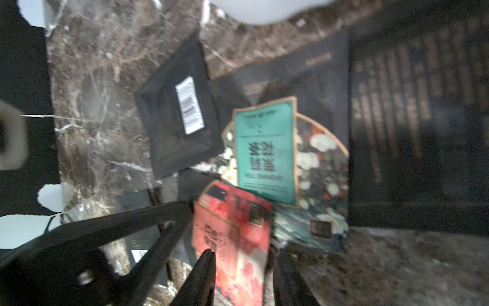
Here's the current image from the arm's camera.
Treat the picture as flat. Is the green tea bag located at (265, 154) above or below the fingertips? above
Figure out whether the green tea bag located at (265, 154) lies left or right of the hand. right
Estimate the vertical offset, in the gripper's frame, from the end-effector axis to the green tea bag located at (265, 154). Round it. 5 cm up
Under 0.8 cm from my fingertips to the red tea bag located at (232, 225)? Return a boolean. false
